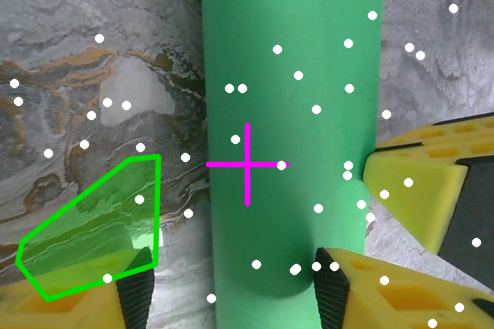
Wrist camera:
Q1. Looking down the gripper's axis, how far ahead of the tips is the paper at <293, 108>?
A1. ~0.015 meters.

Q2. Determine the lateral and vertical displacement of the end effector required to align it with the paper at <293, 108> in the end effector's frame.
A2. 0.016 meters to the right and 0.042 meters up.

